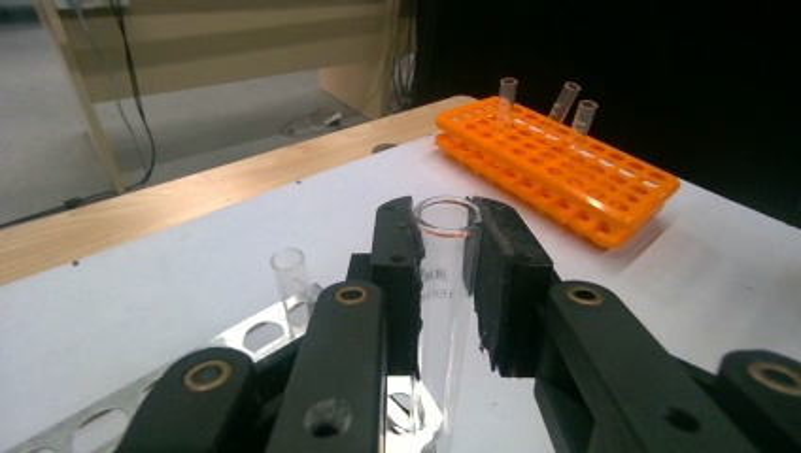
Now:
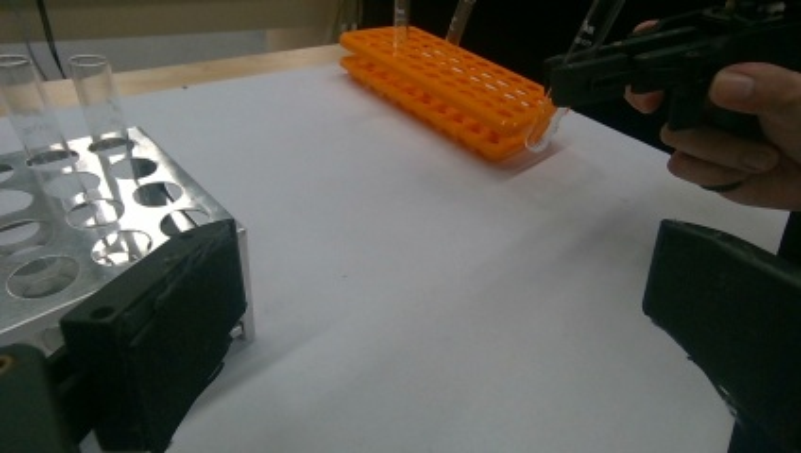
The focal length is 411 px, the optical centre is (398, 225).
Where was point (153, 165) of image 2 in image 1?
hidden
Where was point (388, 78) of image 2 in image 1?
[485, 157]
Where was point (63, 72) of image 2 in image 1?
[145, 124]
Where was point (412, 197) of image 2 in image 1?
hidden
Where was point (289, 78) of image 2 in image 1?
[388, 159]
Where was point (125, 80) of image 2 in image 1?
[239, 170]
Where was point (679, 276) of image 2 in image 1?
on the gripper
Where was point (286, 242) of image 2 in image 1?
hidden
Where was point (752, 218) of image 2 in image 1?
out of view
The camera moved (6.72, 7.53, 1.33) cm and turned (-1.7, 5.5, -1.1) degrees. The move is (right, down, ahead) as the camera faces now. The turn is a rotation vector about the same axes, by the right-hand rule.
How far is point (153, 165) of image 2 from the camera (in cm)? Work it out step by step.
Match in image 1: hidden, so can't triangulate
Estimated depth ~ 18.9 cm
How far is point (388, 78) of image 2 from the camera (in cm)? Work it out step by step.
Match in image 1: (485, 157)
Lens distortion: small
Corrected for the turn = (485, 157) rotated by (1.7, -5.5, 1.1) degrees = (446, 147)
Disparity in y = 147 - 78 = 69 px
Pixels from centre = 147 - 225 = -78 px
Depth = (focal length * move down - pixels from centre * move ahead) / disparity = (411 * 7.53 - (-78) * 1.33) / 69 = (3094.83 - (-103.74)) / 69 = 3198.57 / 69 = 46.4 cm
